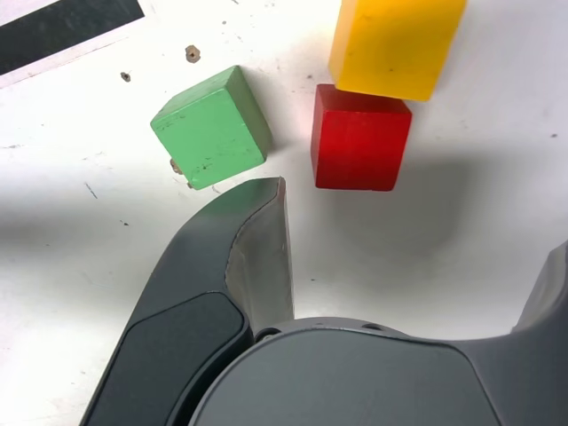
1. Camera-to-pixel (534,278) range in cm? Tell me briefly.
26 centimetres or so.
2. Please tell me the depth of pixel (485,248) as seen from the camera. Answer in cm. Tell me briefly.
Somewhere near 25 centimetres.
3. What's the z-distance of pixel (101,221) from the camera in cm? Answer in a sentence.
It's 24 centimetres away.
